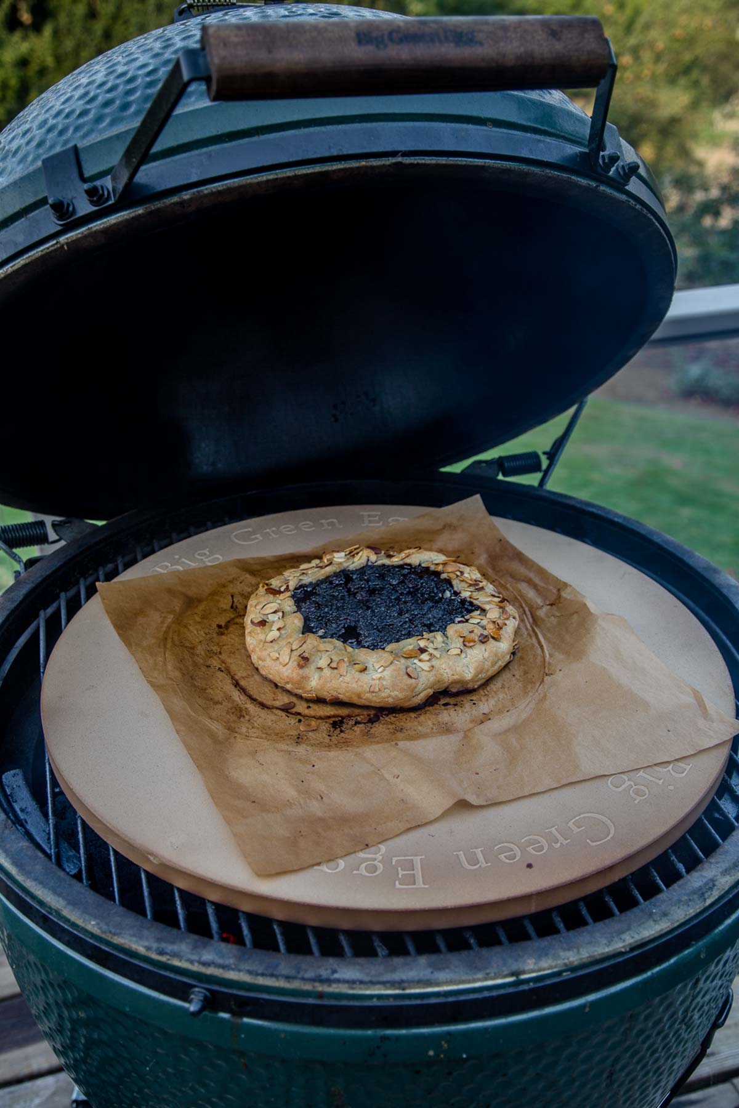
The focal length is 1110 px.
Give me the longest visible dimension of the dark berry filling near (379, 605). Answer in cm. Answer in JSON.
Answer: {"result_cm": 16.3}
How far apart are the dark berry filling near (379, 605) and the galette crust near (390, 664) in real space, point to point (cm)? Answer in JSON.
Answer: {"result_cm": 10.6}
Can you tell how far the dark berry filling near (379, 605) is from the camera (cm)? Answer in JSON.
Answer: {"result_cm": 102.0}
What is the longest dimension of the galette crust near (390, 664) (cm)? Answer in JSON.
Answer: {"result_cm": 22.9}
